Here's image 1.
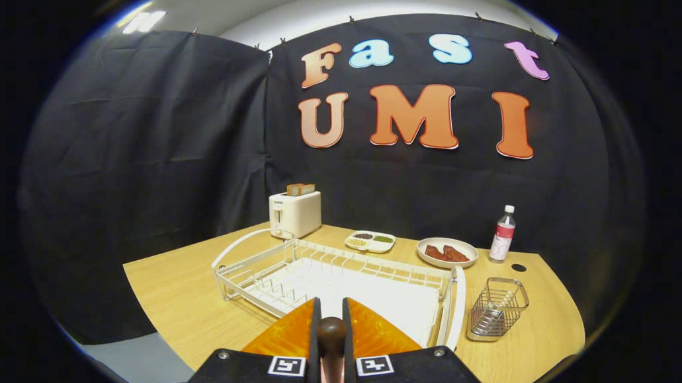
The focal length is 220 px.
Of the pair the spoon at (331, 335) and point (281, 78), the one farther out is point (281, 78).
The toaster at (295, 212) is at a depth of 0.639m.
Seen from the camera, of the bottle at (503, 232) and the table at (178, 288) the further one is the bottle.
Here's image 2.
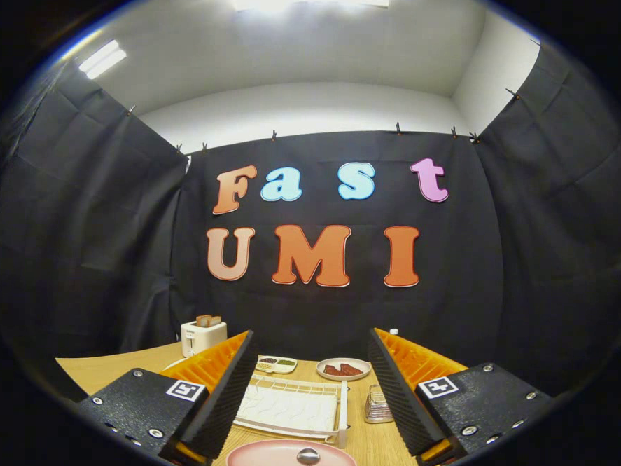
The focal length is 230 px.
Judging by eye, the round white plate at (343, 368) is 0.651m from the camera.
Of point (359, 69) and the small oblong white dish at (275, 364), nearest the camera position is the small oblong white dish at (275, 364).
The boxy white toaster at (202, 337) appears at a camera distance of 0.616m.
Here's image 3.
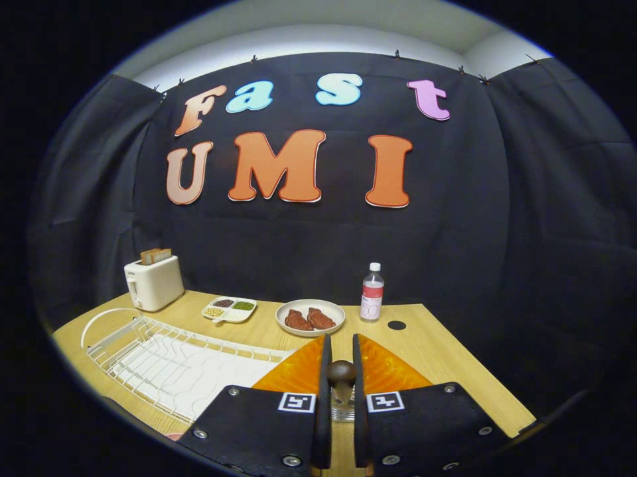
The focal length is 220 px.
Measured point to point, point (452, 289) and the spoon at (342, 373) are 0.774m apart.
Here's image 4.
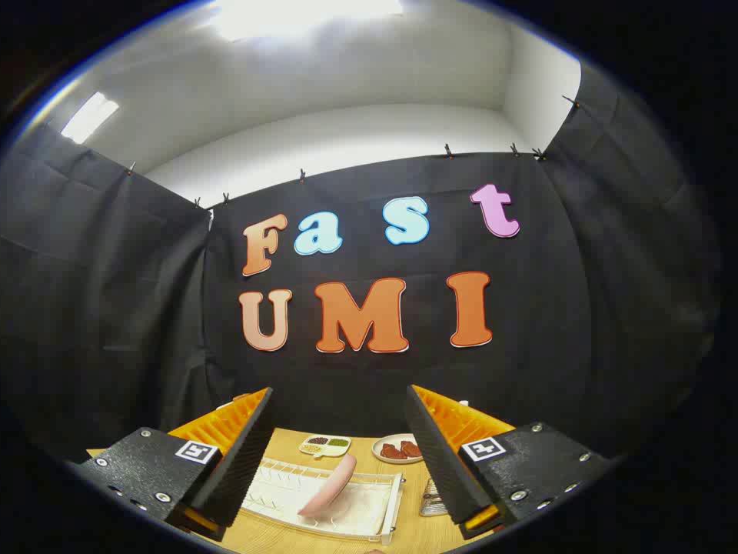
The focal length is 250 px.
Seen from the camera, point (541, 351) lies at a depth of 0.702m.
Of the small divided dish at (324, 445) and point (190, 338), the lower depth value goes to the small divided dish at (324, 445).
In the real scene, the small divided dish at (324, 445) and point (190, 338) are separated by 0.801m, point to point.
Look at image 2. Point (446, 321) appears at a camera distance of 0.768m.
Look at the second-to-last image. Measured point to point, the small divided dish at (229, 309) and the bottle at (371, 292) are 0.399m apart.
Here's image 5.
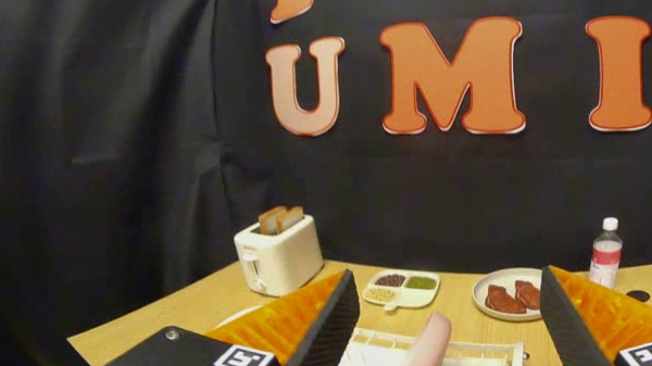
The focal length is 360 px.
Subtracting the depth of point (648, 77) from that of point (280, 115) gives 0.526m.
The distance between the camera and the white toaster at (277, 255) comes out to 0.697m.
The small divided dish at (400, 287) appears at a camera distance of 0.704m.
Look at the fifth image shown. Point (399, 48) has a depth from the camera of 0.762m.
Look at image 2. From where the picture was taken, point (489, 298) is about 0.752m away.
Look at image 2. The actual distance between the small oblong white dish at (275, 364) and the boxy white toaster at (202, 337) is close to 0.278m.
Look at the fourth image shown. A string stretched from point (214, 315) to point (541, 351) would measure 1.390m.
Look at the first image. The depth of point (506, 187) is 0.591m.
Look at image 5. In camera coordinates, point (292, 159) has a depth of 1.004m.
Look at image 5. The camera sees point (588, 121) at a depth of 0.570m.
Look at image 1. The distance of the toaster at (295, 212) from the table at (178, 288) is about 0.415m.
